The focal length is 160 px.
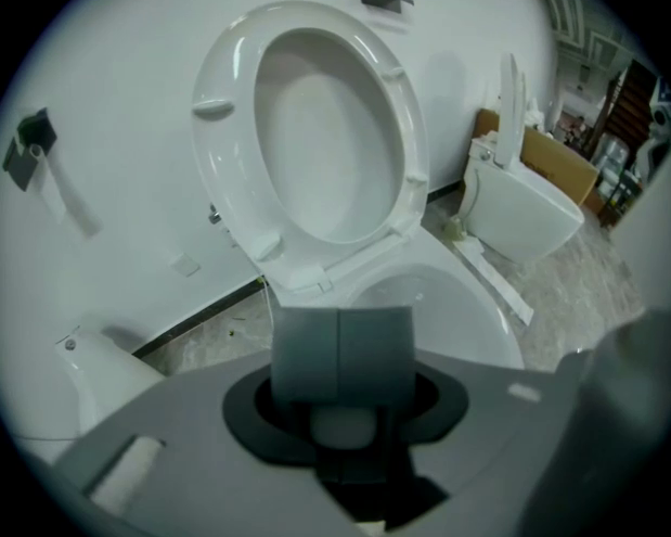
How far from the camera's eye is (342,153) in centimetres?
23.1

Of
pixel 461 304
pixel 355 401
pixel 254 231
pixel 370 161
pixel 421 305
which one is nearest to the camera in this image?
pixel 355 401

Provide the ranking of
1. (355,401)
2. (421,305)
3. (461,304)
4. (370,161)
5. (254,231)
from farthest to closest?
1. (421,305)
2. (461,304)
3. (370,161)
4. (254,231)
5. (355,401)

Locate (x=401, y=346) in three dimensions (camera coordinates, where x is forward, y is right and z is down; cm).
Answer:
(6.4, 2.9, 3.4)

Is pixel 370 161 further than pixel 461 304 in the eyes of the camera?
No

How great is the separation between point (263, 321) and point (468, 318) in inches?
29.43

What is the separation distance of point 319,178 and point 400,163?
132mm

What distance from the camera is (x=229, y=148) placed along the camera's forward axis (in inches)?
5.09

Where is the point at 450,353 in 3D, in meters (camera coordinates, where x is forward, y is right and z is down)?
(0.306, 0.263, 0.197)

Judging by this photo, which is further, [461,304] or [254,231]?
[461,304]

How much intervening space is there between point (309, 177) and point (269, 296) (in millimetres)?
662

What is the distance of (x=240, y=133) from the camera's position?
126 millimetres

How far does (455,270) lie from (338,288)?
242mm

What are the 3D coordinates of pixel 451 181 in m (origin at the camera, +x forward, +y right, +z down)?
(0.934, 0.828, -0.620)

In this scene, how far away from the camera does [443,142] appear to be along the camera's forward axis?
0.655m

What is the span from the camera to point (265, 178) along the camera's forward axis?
0.159 m

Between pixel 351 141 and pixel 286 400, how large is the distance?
315 mm

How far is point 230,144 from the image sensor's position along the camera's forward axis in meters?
0.128

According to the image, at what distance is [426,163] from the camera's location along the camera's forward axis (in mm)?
244

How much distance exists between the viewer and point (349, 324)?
0.069m

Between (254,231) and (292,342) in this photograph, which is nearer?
(292,342)

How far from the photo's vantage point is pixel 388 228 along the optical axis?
0.311 m

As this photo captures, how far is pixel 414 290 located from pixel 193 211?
674 mm
